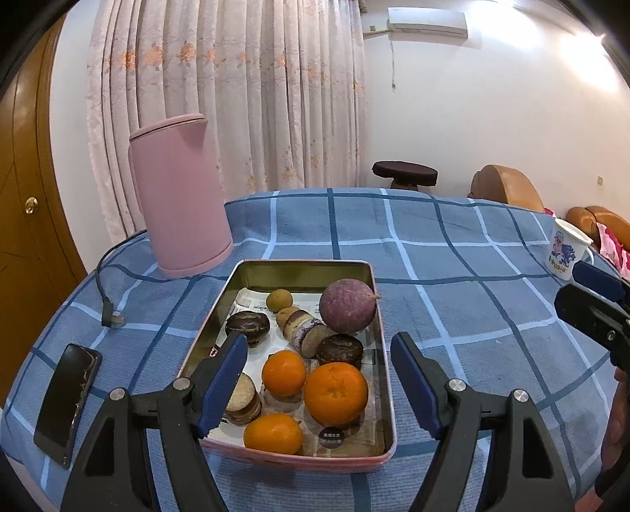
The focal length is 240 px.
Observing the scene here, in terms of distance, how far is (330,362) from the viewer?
0.595 feet

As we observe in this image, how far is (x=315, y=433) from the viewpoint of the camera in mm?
150

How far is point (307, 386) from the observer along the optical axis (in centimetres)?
15.6

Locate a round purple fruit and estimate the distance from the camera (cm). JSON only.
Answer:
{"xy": [347, 305], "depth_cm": 19.3}

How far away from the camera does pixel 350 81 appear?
1.711 metres

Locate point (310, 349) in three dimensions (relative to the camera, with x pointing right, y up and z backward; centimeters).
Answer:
(-0.6, -6.7, -19.9)

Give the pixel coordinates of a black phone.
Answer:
[67, 398]

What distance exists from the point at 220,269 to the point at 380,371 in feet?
0.855

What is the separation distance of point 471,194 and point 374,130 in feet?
3.966

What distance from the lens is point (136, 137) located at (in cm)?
20.9

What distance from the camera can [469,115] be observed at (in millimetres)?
1723

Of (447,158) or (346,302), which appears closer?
(346,302)

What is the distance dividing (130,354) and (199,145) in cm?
27.1

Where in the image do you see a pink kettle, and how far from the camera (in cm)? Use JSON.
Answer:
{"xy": [177, 204], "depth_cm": 27.5}

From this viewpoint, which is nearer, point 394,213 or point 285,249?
point 285,249

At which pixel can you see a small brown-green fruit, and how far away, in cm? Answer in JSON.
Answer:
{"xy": [278, 299], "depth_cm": 24.9}

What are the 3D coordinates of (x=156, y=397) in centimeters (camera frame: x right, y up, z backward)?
(-5.8, -4.5, -6.4)

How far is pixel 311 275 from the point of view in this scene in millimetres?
276

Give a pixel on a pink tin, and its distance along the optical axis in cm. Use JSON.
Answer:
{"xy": [236, 283], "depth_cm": 25.9}

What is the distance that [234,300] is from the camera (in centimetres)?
25.4

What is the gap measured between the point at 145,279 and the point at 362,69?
2.581 meters

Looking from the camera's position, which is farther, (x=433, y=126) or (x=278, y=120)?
(x=433, y=126)
